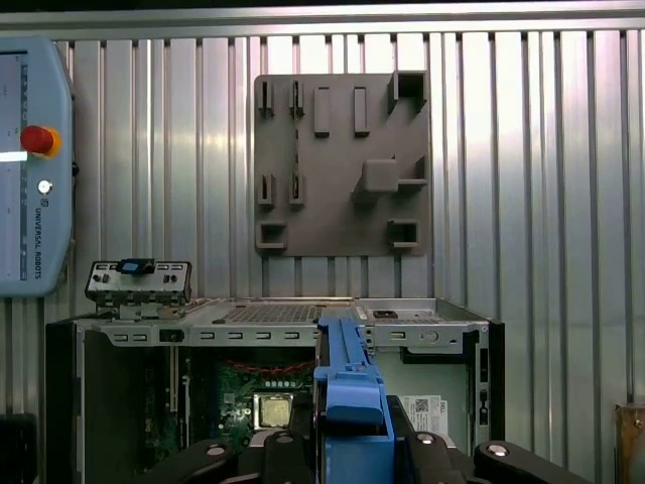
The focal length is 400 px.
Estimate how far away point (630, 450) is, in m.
0.461
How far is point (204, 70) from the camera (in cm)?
48.3
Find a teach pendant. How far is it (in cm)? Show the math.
Location: (30, 160)
Edge pixels: (37, 37), (37, 296)
Size in pixels = 296 − 37 = 259 px
Actual size ≈ 29.2 cm
Distance from the camera = focal length × actual size ÷ size in pixels = 400 × 29.2 ÷ 259 = 45.1 cm
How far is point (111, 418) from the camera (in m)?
0.374
